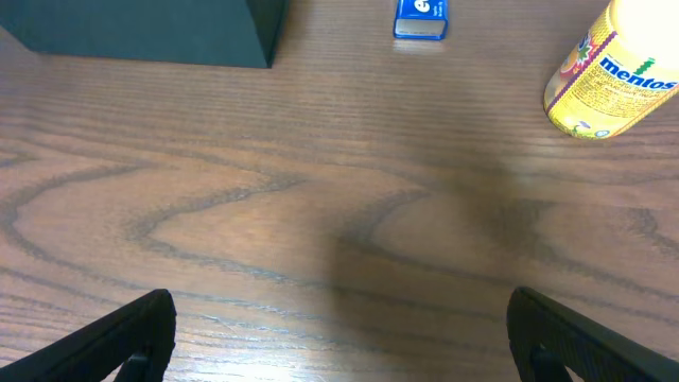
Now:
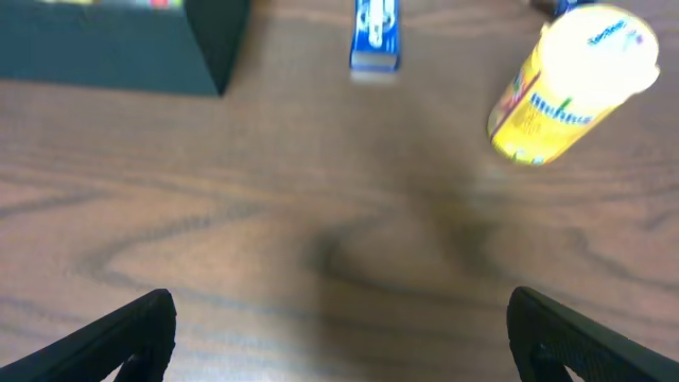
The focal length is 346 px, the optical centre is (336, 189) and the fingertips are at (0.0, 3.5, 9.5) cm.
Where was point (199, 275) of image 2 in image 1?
[240, 246]
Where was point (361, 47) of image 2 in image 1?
[406, 12]
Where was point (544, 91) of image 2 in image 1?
[618, 53]
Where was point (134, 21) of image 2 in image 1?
out of view
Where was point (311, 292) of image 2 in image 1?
[348, 266]
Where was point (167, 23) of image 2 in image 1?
out of view
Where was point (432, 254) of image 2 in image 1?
[478, 232]
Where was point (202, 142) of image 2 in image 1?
[245, 114]
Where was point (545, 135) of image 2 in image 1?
[615, 104]
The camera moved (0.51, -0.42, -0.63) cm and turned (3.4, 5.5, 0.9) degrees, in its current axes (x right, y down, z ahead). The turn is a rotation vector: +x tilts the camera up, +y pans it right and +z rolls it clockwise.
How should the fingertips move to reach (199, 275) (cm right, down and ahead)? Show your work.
Match in image 1: (240, 246)
Lens distortion: small
With the camera's turn undone = (240, 246) rotated by (-3.4, -5.5, -0.9) degrees = (203, 271)
Disparity in x = 203 - 199 = 4 px, too small to triangulate
Depth ≈ 20.9 cm
Right of the camera = (x - centre x) × depth / focal length = (199 - 336) × 20.9 / 346 = -8.3 cm
Down from the camera = (y - centre y) × depth / focal length = (275 - 189) × 20.9 / 346 = 5.2 cm
Offset = (right, down, depth) - fingertips = (-8.3, 5.2, 20.9) - (0.0, 3.5, 9.5) = (-8.3, 1.7, 11.4) cm
Would the fingertips close on that exact spot? no
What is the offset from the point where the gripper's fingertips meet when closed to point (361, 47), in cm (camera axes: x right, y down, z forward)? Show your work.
Match in image 1: (406, 12)
Lens distortion: small
With the camera's turn undone = (406, 12) rotated by (-3.4, -5.5, -0.9) degrees = (368, 39)
Disparity in y = 39 - 47 = -8 px, too small to triangulate
Depth ≈ 26.6 cm
Right of the camera = (x - centre x) × depth / focal length = (361 - 336) × 26.6 / 346 = 1.9 cm
Down from the camera = (y - centre y) × depth / focal length = (47 - 189) × 26.6 / 346 = -10.9 cm
Offset = (right, down, depth) - fingertips = (1.9, -10.9, 26.6) - (0.0, 3.5, 9.5) = (1.9, -14.4, 17.1) cm
Would the fingertips close on that exact spot? no
